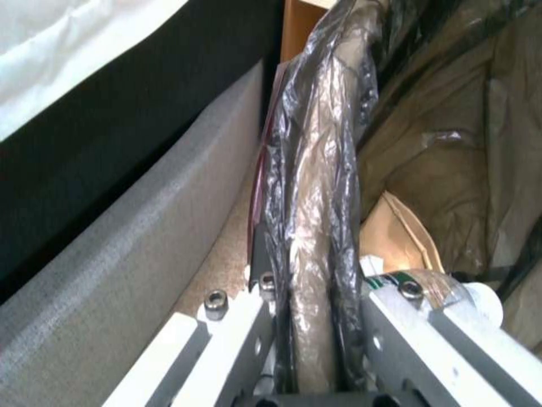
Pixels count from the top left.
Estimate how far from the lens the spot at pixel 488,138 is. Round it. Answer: Approximately 8in.
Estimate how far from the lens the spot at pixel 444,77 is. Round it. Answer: Approximately 8in.
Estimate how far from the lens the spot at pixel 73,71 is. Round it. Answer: Approximately 8in.
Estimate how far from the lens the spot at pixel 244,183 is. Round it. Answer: Approximately 25in.
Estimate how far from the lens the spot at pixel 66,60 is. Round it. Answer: Approximately 8in.
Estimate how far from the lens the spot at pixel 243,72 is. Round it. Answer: Approximately 21in.
